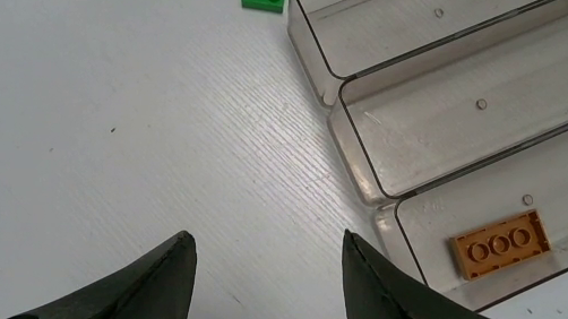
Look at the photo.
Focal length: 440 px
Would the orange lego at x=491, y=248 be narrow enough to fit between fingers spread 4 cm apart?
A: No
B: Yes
B
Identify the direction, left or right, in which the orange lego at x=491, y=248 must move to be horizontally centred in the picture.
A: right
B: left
B
